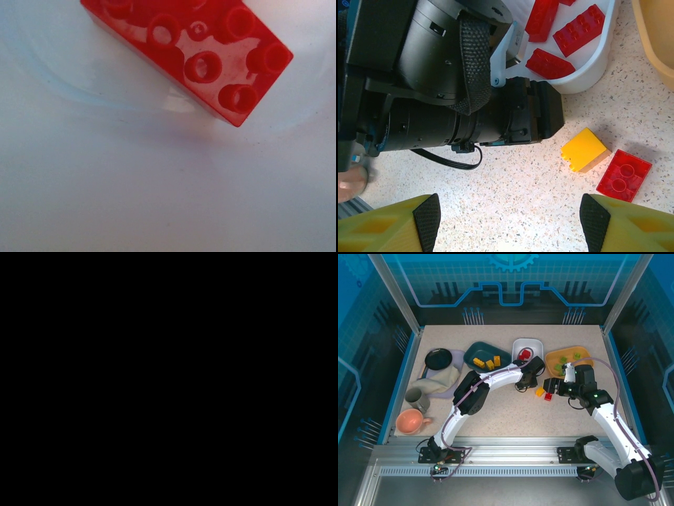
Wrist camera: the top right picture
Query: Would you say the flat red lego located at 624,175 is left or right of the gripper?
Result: right
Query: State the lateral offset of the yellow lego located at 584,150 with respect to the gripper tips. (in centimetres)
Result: 8.0 centimeters right
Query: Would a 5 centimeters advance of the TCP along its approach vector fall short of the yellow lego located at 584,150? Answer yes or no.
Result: yes
